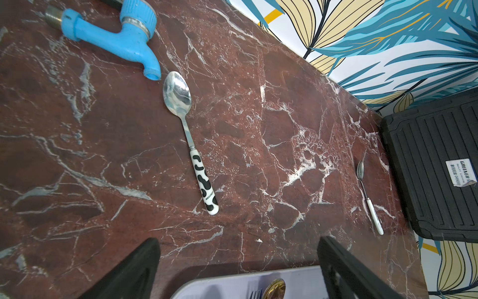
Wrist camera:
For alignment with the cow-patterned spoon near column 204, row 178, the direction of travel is left.
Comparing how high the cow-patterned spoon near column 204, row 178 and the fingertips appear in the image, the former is higher.
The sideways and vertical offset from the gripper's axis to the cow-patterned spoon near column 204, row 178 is 4.3 cm left and 4.2 cm down.
